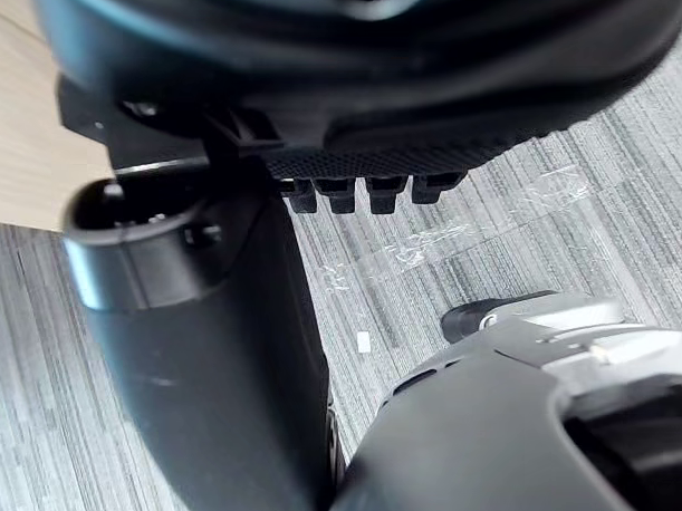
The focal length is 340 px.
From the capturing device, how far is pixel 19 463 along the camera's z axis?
2.955 ft

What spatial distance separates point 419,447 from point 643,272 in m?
0.637

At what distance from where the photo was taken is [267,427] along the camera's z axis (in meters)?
0.060

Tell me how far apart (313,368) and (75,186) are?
1.681 feet

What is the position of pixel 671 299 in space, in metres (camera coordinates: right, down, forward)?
(0.512, 0.068, 0.514)

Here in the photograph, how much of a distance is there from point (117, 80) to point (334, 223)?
0.639 meters

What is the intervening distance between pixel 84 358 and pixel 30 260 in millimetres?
334

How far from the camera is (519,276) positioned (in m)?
0.577

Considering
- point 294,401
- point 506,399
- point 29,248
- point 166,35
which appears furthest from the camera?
point 29,248

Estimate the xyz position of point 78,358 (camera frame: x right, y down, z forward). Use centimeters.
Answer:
(-66.2, 26.1, 85.6)

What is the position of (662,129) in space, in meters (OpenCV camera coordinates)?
(0.517, -0.202, 0.532)

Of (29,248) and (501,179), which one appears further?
(29,248)

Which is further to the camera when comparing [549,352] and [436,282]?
[436,282]

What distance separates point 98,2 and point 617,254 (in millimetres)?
688

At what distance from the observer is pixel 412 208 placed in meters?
0.639

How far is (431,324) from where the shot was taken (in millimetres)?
617

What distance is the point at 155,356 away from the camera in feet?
0.175

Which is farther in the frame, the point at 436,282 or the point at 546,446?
the point at 436,282

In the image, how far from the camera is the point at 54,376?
878 mm

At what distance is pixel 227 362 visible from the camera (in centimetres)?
5.4

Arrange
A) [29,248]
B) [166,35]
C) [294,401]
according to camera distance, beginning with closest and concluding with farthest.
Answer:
[166,35] < [294,401] < [29,248]

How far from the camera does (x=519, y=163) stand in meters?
0.589

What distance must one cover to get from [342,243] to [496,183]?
30.2 cm
